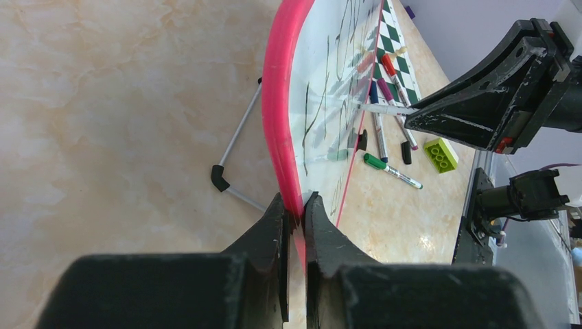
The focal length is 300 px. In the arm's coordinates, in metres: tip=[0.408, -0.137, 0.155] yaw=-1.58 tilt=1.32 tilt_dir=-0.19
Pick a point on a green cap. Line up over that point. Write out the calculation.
Green cap: at (373, 161)
Where the gripper would land: (203, 238)
Gap right in the picture ≈ 0.237 m
Gap up in the picture ≈ 0.131 m
Picture right, in the arm's axes = (cos(yaw), sin(yaw)) = (cos(-1.58), sin(-1.58)) = (-0.009, -1.000)
Picture up, in the arm's axes = (-sin(yaw), cos(yaw)) = (1.000, -0.009)
Move = gap right * picture right + gap up * picture up = 0.237 * (-0.009, -1.000) + 0.131 * (1.000, -0.009) = (0.129, -0.238) m
Goal = tip + move = (0.408, -0.137) + (0.129, -0.238) = (0.537, -0.375) m
Distance to move = sqrt(0.129^2 + (-0.238)^2) = 0.271 m
Lined up to begin with (within 0.02 m)? 0.271 >= 0.02, so no
